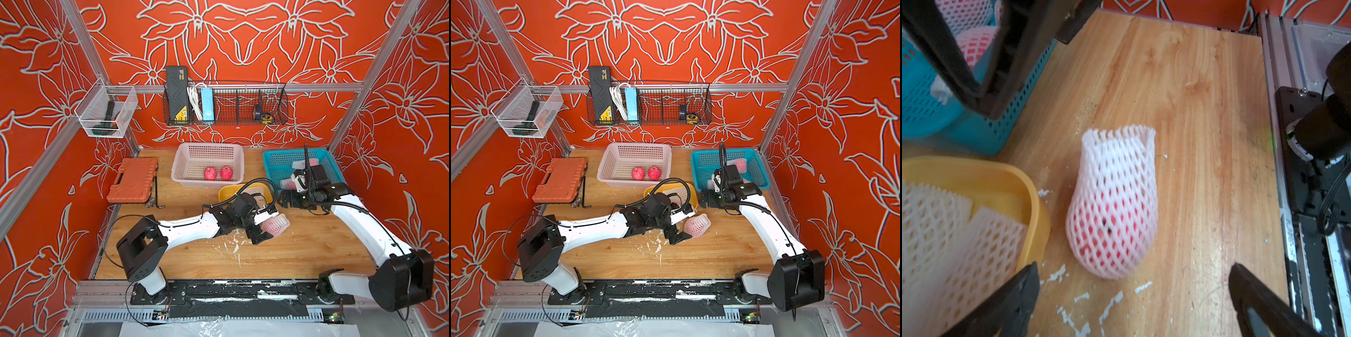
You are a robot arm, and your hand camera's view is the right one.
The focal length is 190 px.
Input: Sanity check: how long is the netted apple at 1115,213 really (cm)?
Output: 11.1 centimetres.
Input: Tell me the distance from the camera to the tabletop at 1197,88. In cm, please.
Output: 31.5 centimetres.
Input: The netted apple at 1115,213 — how wide is it in reality (cm)?
Output: 6.9 centimetres.
